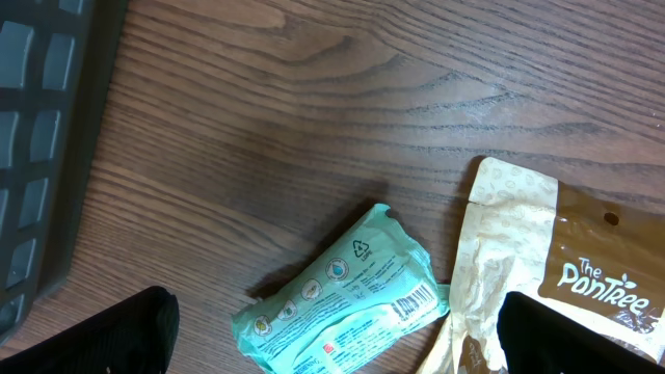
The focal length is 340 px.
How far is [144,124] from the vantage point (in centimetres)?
21.2

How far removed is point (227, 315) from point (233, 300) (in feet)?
0.04

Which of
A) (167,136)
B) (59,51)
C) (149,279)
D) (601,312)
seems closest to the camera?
(59,51)

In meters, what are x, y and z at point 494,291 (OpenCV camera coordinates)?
(0.084, 0.054, 0.175)

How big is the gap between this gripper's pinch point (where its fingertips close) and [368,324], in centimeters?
11.7

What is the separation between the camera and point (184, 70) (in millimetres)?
203

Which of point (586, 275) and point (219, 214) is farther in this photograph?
point (219, 214)

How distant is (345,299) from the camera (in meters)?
0.20

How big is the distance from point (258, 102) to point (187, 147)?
0.179 ft

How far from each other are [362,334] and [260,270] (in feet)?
0.25

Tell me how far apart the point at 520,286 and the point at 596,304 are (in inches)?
1.75

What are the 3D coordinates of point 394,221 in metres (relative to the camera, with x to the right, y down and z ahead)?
(0.036, 0.020, 0.201)

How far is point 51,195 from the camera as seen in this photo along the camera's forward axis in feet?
0.60

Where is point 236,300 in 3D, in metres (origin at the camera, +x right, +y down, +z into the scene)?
(-0.067, 0.078, 0.231)

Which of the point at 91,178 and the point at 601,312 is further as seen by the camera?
the point at 91,178

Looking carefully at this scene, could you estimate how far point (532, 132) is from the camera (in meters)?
0.19

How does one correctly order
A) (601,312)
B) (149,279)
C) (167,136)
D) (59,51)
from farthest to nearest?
(149,279) > (167,136) > (601,312) > (59,51)

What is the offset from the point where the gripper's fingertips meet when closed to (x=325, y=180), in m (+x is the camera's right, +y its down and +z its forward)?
(-0.004, -0.038, 0.112)

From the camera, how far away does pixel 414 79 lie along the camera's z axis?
19.1 centimetres

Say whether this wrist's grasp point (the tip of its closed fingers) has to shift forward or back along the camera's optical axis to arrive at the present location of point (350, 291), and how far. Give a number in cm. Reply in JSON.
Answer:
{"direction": "forward", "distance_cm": 9.9}

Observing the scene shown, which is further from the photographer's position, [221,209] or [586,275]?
[221,209]

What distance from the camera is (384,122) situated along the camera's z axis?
197 mm

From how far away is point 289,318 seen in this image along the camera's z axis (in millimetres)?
200

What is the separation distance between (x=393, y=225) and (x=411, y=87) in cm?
8.0

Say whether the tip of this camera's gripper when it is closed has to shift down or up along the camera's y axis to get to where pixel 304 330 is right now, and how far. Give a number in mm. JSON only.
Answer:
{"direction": "down", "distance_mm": 52}

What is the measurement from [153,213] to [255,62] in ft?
0.39

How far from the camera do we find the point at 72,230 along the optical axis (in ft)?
0.74
